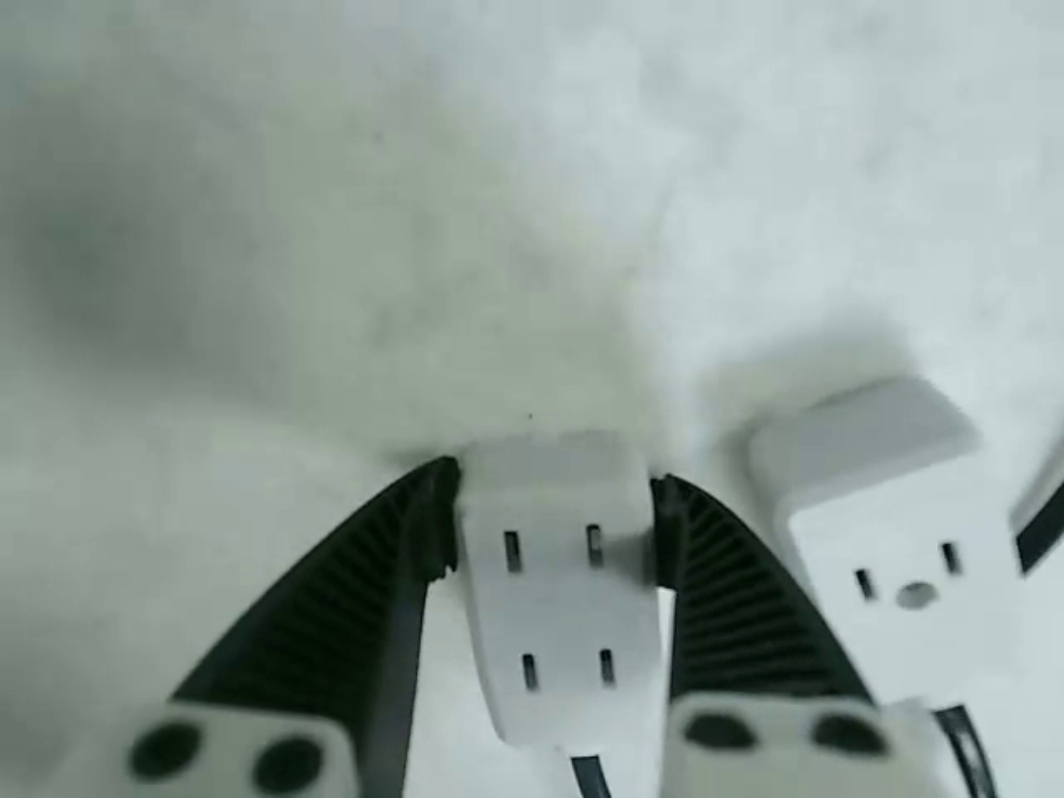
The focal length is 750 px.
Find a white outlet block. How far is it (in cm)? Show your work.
Location: (552, 617)
Endpoints: (551, 438), (573, 751)
Size in the image = √((573 − 551)² + (751 − 438)²) = 314 px
Physical size ≈ 5.6 cm
Distance = focal length × physical size / size in the image = 750 × 5.6 / 314 = 13.4 cm
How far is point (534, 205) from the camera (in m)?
0.112
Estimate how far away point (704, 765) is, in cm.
7.2
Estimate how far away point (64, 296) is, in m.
0.121
